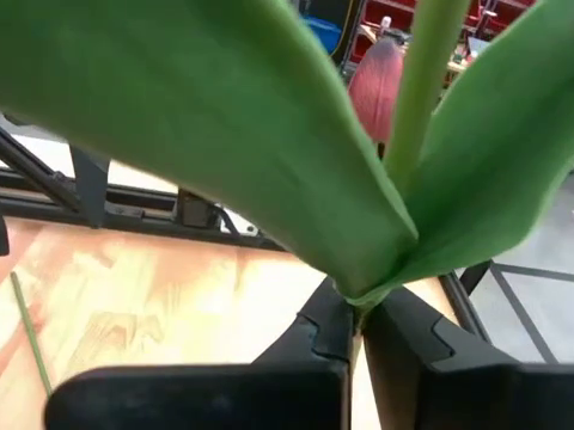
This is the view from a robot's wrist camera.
> How far is the wooden table at 151,312 to the spot at pixel 551,280? I need it in m. A rough figure will do. Tell me briefly.
Estimated: 2.38 m.
> Tell me the distance from the viewpoint to the wooden table at 151,312. I need it in m. A rough figure will do. Tell me briefly.
0.42 m, roughly.
> i need the depth for the spot at pixel 310,393
I need it in m. A rough figure will do. Tell me briefly.
Estimated at 0.03 m.
> How much is the distance from the spot at pixel 193,195 to the spot at pixel 5,213? I need it in m. A rough figure will do. Tell me briefly.
About 0.22 m.
> For this image, determine the depth of the spot at pixel 5,213. I need it in m. A rough figure will do. Tell me briefly.
Estimated at 0.48 m.
> I want to know how far the spot at pixel 160,192 is from the camera. I need it in m. A rough figure will do. Tell me briefly.
Looks like 0.55 m.
> Of the spot at pixel 415,348 and the spot at pixel 535,289, which sits deeper in the scene? Tell me briefly.
I think the spot at pixel 535,289.
> Which has the larger distance to the camera, the spot at pixel 551,280 or the spot at pixel 193,195? Tell me briefly.
the spot at pixel 551,280
